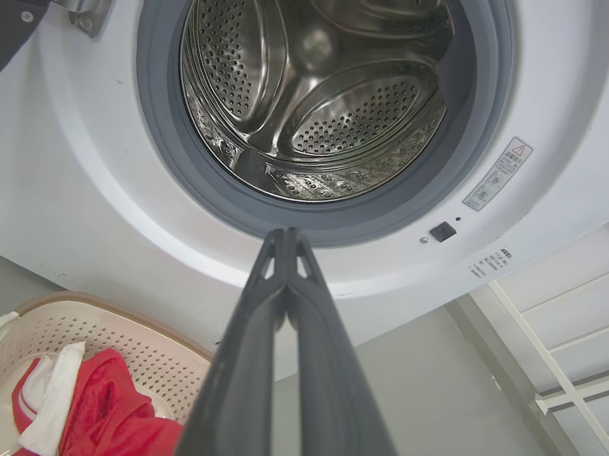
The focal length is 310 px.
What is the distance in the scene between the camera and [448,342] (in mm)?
1388

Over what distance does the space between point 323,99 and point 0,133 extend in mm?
582

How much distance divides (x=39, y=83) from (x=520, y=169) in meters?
0.49

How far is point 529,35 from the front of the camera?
0.25 metres

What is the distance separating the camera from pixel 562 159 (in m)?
0.30

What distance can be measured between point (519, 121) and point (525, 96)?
2.4 cm

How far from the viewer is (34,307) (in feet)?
1.11

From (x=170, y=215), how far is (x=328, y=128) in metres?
0.49

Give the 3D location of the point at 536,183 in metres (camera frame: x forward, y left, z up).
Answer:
(0.324, -0.241, 0.046)

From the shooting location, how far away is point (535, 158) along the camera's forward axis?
314 millimetres

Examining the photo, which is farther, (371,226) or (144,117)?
(371,226)

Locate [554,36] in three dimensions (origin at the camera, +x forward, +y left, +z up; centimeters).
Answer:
(24.6, -20.6, 15.8)

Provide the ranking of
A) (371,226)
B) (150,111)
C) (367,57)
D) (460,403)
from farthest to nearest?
(460,403) → (367,57) → (371,226) → (150,111)

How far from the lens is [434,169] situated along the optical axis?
1.121 feet

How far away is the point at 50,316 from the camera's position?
37.7cm

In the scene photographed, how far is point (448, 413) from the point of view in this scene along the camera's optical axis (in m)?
1.06

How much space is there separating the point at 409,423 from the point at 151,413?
2.566ft

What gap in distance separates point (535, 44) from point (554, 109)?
64 millimetres

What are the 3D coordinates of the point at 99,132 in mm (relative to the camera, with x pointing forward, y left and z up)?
(325, 225, 105)

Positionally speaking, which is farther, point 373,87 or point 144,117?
point 373,87

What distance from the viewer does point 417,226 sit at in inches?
15.04

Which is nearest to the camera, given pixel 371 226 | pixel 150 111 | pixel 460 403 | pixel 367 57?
pixel 150 111

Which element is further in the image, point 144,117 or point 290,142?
point 290,142
